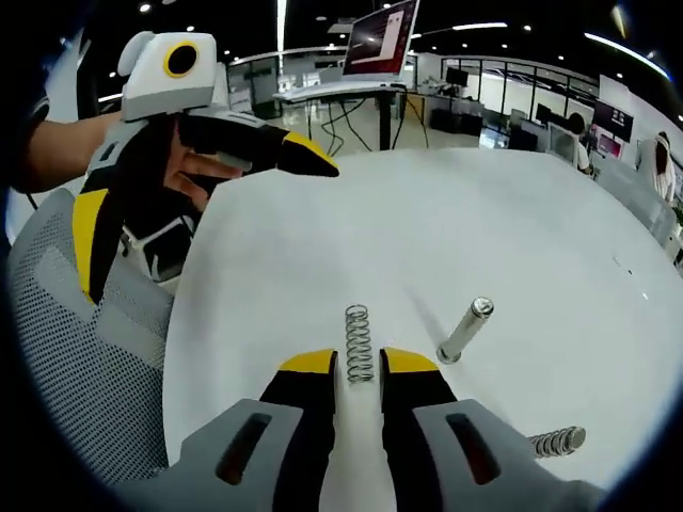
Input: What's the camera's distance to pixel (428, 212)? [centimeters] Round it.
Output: 26 centimetres
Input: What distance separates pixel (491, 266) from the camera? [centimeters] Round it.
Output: 18 centimetres
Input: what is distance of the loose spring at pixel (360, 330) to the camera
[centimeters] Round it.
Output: 15 centimetres
